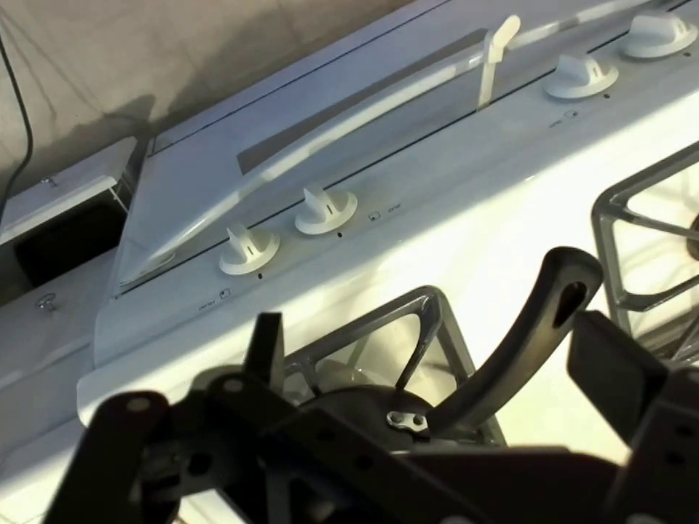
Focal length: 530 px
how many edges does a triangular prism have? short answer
Nine edges
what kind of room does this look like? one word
Kitchen
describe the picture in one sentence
A robot gripper is over a white gas stove, with a black-handled pan sitting on one of the burners and white knobs along the front edge.
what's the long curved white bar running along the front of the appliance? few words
Oven door handle
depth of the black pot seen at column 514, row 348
31.4 centimeters
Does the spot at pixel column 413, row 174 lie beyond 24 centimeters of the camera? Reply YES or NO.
YES
